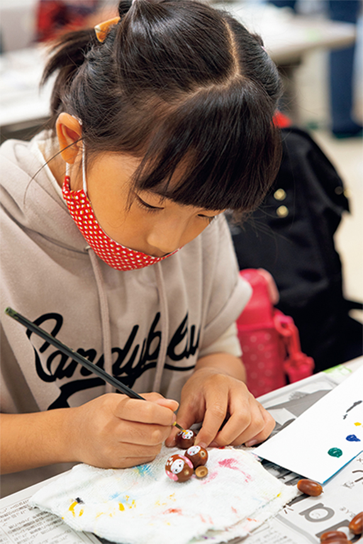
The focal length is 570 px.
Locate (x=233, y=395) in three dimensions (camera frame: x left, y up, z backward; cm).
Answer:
(-7, -17, -75)

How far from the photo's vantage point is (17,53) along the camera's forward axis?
259 cm

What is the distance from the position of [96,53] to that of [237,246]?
805mm

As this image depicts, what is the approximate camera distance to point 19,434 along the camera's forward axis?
740mm

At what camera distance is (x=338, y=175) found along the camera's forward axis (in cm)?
148

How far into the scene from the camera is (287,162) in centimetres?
141

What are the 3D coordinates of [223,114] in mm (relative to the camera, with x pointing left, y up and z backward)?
(-45, 166, -598)

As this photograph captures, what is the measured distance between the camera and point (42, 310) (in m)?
0.82

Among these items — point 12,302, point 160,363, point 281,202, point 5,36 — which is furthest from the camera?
point 5,36

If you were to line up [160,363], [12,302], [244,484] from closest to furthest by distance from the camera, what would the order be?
[244,484], [12,302], [160,363]

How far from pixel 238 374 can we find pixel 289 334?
290 mm

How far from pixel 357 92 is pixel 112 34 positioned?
410 cm

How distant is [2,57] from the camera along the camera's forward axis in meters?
2.52

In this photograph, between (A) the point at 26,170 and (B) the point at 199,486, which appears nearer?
(B) the point at 199,486

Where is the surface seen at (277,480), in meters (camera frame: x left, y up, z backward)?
(-0.10, -0.22, -0.60)

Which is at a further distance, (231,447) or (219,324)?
(219,324)

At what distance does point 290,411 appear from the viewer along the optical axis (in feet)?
2.45

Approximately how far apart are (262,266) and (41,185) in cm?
75

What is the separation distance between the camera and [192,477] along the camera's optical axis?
2.02ft

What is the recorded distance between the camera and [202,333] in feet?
3.26

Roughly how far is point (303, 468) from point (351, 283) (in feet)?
5.64

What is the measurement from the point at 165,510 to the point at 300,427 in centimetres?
21
